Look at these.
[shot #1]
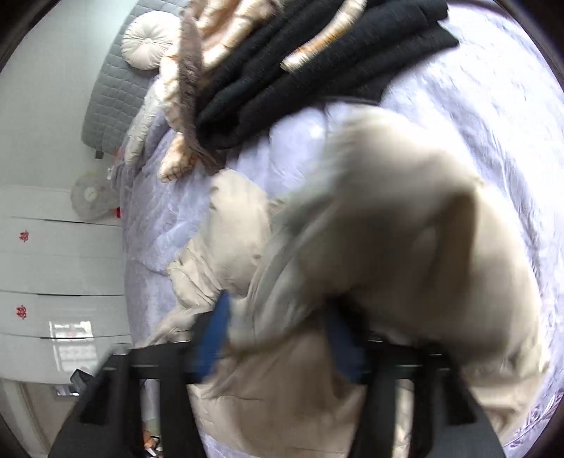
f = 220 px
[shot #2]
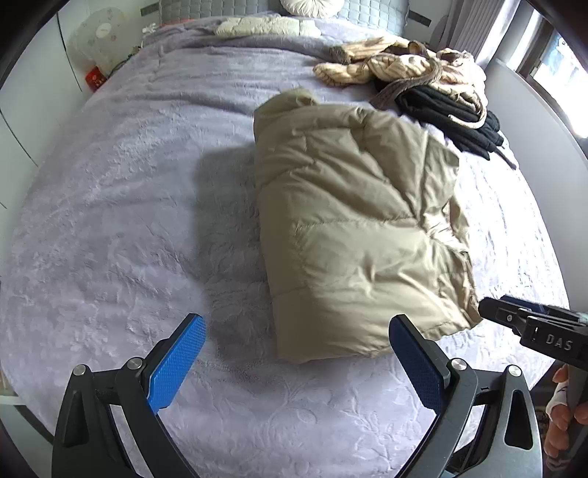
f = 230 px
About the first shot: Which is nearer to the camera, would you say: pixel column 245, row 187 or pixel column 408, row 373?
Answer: pixel column 408, row 373
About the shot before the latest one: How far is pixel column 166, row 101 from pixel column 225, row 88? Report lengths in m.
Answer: about 0.102 m
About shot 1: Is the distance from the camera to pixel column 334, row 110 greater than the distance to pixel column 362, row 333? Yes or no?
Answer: yes
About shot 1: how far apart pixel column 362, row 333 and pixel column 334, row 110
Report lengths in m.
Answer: about 0.229 m
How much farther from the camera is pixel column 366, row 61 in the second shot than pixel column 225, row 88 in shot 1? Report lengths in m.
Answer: 0.282 m
